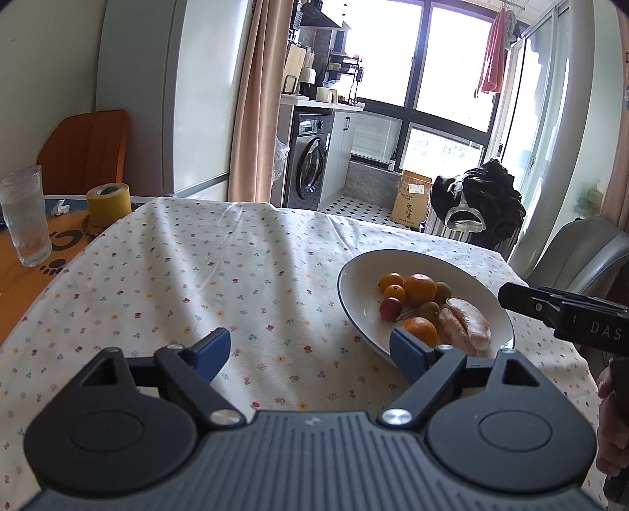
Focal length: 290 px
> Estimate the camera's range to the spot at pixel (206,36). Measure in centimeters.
About 72.2 centimeters.
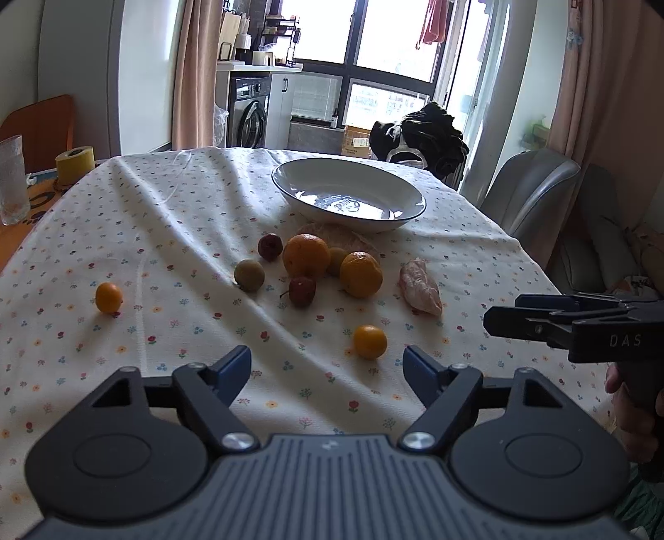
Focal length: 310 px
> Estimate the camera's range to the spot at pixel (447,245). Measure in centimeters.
About 39.0 centimeters.
